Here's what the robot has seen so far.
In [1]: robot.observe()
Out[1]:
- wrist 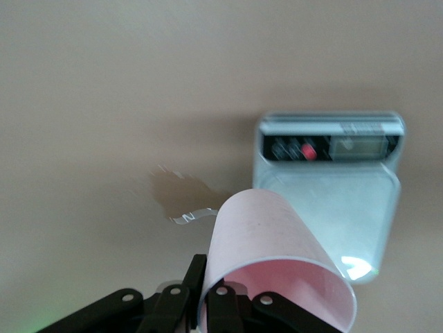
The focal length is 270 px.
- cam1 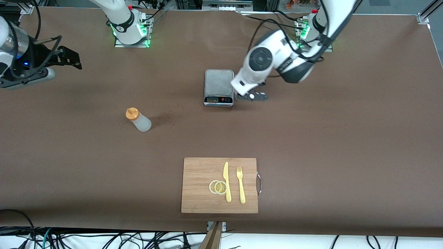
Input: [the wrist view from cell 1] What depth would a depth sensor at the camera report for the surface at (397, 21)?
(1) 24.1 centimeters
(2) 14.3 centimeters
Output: 1
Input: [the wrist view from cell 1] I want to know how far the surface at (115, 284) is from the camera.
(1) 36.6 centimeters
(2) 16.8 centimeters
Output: 1
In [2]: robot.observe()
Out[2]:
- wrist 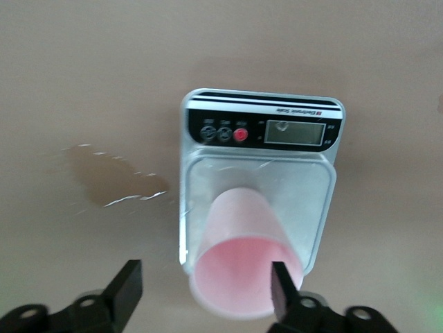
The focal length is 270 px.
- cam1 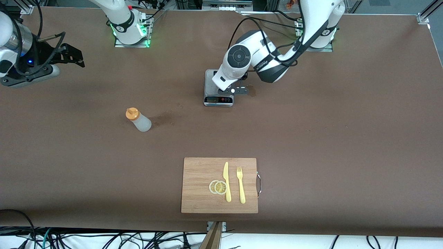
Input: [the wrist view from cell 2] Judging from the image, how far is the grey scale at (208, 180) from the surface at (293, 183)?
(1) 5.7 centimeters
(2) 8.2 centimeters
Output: 2
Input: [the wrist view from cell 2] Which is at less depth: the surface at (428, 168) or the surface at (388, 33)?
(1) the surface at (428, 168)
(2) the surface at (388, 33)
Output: 2
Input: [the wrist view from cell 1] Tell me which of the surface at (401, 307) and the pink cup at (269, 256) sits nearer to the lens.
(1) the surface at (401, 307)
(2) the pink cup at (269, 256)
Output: 2
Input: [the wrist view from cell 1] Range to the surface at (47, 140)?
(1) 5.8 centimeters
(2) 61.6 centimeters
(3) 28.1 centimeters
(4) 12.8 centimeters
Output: 3
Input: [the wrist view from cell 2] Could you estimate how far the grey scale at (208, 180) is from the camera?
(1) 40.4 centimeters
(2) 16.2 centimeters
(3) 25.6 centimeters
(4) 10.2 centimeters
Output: 3
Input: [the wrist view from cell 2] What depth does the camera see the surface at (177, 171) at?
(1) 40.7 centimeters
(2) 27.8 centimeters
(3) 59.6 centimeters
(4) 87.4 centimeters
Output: 2
